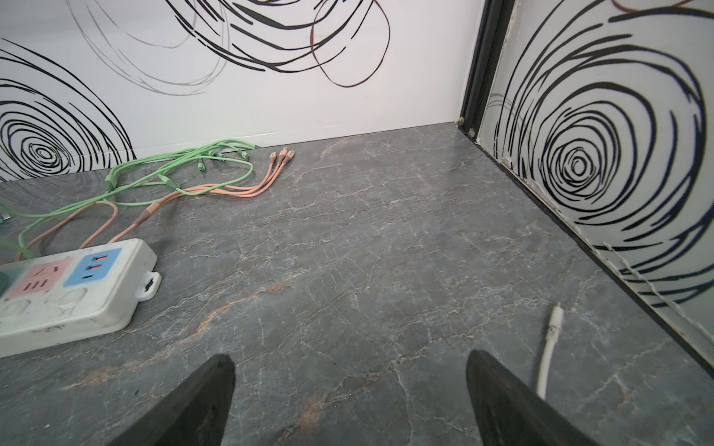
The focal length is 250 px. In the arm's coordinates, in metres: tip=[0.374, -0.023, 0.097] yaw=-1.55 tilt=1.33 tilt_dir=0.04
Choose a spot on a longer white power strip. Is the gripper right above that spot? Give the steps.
Longer white power strip: at (73, 294)
Where the gripper would land: (362, 429)
Gap right in the image ≈ -0.230 m
Gap up in the image ≈ 0.076 m
Image right, in the arm's axes = (cos(yaw), sin(yaw)) = (cos(-1.55), sin(-1.55)) = (0.021, -1.000)
Image up, in the arm's axes = (-sin(yaw), cos(yaw)) = (1.000, 0.021)
Move = gap right * image right + gap up * image up = -0.230 * (0.021, -1.000) + 0.076 * (1.000, 0.021) = (0.071, 0.232) m
Target = tip + move = (0.374, -0.023) + (0.071, 0.232) = (0.445, 0.209) m
Distance to move = sqrt(0.071^2 + 0.232^2) = 0.243 m
Lined up (within 0.02 m)? 0.243 >= 0.02, so no
